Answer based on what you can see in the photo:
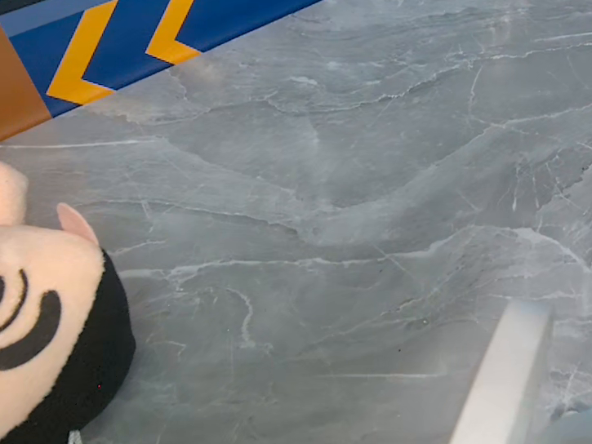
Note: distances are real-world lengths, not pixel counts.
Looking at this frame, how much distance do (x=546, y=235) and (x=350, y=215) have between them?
0.13m

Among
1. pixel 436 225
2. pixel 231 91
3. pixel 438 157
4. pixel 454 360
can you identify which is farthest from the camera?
pixel 231 91

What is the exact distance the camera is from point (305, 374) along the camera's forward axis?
0.977 ft

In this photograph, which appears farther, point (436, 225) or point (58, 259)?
point (436, 225)

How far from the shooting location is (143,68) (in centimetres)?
53.5

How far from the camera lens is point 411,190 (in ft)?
1.22

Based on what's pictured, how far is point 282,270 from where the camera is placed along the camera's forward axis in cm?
34.6

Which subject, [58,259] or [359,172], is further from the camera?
[359,172]

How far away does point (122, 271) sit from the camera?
36.6 cm

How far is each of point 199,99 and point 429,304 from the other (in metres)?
0.26

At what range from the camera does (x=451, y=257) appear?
1.074 ft

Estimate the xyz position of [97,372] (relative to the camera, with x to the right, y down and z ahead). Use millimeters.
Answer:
(-81, 61, 273)

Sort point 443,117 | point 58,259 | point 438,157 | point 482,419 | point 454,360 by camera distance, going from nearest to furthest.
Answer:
point 482,419, point 58,259, point 454,360, point 438,157, point 443,117

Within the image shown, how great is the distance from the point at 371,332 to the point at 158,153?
0.22m

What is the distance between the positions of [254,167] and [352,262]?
0.11 metres

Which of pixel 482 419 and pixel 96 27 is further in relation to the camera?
pixel 96 27

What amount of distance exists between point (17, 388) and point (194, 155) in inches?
8.40

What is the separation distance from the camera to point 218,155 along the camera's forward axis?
42.6 centimetres

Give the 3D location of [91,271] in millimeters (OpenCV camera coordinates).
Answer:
(-82, 19, 265)

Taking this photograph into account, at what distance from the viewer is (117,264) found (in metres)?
0.37

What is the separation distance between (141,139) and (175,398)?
0.21 metres

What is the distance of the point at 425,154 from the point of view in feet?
1.28

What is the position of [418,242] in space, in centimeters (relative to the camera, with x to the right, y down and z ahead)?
(7.8, 1.2, 34.0)
